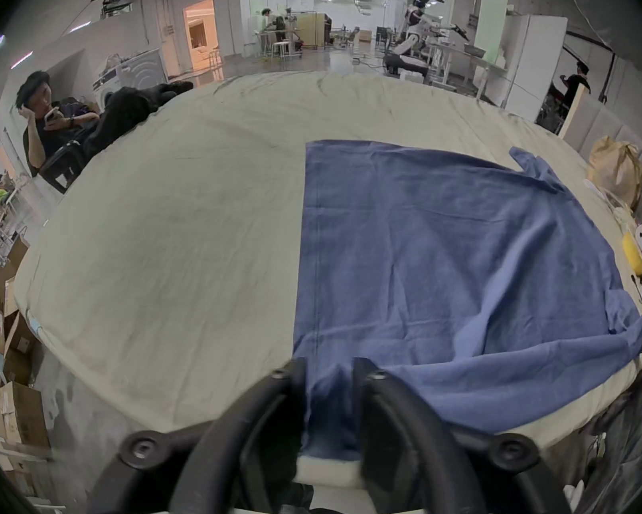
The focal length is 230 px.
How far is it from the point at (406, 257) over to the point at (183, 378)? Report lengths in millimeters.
235 mm.
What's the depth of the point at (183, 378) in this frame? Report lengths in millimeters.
152 mm.
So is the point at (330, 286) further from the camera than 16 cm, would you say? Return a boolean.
True
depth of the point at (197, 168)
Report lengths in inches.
12.6 in.
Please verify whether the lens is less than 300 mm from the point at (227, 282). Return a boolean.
True
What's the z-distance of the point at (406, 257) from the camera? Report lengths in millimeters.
216 mm.
